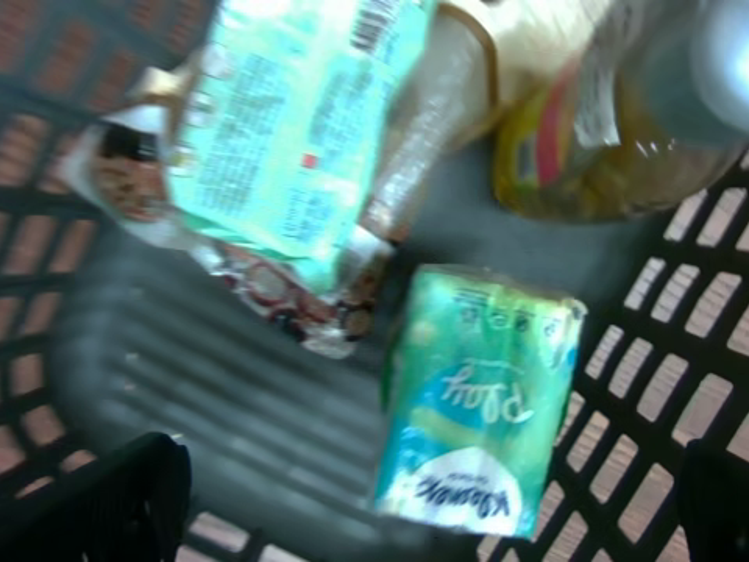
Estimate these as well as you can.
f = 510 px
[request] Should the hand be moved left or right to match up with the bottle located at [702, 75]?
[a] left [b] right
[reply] [b]
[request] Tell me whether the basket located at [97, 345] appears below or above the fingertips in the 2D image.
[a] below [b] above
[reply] [b]
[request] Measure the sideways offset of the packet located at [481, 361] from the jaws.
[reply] right by 1.7 centimetres
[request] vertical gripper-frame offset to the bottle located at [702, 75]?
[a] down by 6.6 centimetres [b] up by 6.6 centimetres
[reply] [b]
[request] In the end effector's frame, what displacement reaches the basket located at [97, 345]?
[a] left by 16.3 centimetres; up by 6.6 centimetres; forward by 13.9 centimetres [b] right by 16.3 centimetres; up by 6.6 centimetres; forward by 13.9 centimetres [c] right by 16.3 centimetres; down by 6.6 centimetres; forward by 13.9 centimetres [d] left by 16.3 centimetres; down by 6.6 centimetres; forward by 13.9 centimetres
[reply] [d]
